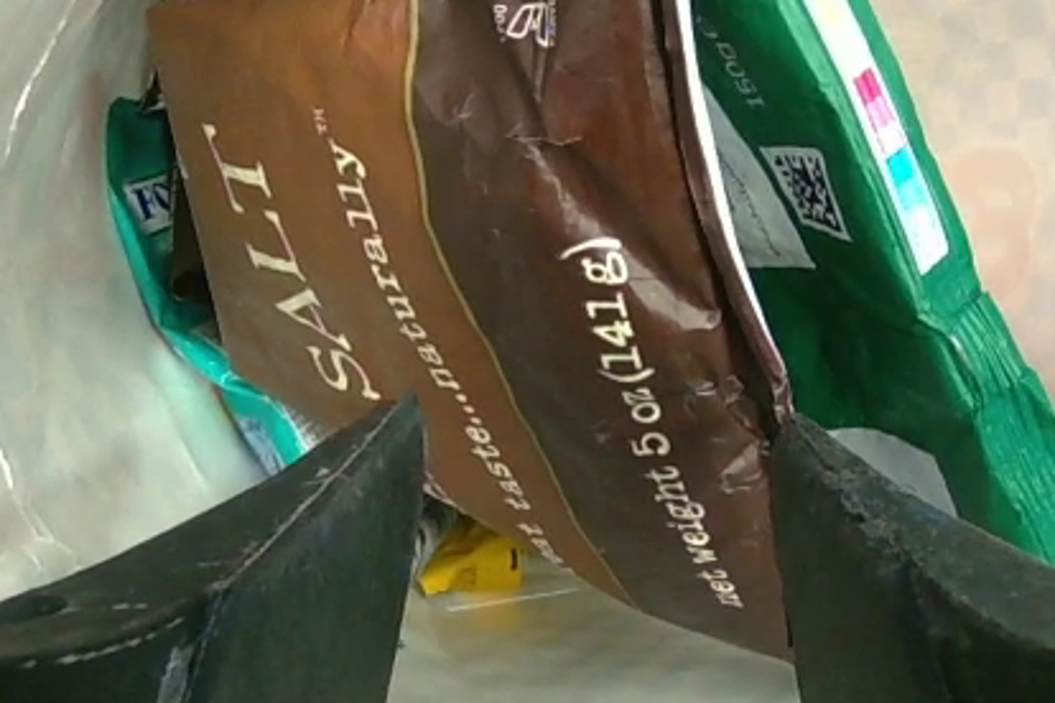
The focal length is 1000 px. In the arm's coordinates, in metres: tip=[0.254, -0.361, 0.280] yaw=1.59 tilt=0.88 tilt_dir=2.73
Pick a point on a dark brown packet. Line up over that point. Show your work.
Dark brown packet: pixel (431, 136)
Going straight down, the gripper lands at: (479, 382)
Gap right in the picture ≈ -0.013 m
Gap up in the picture ≈ 0.045 m
Picture right, in the arm's axes = (cos(yaw), sin(yaw)) = (cos(1.59), sin(1.59)) = (-0.019, 1.000)
Picture up, in the arm's axes = (-sin(yaw), cos(yaw)) = (-1.000, -0.019)
Move = gap right × picture right + gap up × picture up = -0.013 × (-0.019, 1.000) + 0.045 × (-1.000, -0.019) = (-0.045, -0.014) m
New position = tip + move = (0.254, -0.361) + (-0.045, -0.014) = (0.209, -0.375) m
Length of the move = √((-0.045)² + (-0.014)²) = 0.047 m
Already lined up (within 0.02 m)? 0.047 ≥ 0.02, so no
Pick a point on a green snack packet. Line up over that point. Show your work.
Green snack packet: pixel (783, 1)
Going straight down, the gripper lands at: (479, 382)
Gap right in the picture ≈ 0.025 m
Gap up in the picture ≈ 0.064 m
Picture right, in the arm's axes = (cos(yaw), sin(yaw)) = (cos(1.59), sin(1.59)) = (-0.019, 1.000)
Picture up, in the arm's axes = (-sin(yaw), cos(yaw)) = (-1.000, -0.019)
Move = gap right × picture right + gap up × picture up = 0.025 × (-0.019, 1.000) + 0.064 × (-1.000, -0.019) = (-0.064, 0.024) m
New position = tip + move = (0.254, -0.361) + (-0.064, 0.024) = (0.190, -0.337) m
Length of the move = √((-0.064)² + 0.024²) = 0.068 m
Already lined up (within 0.02 m)? 0.068 ≥ 0.02, so no
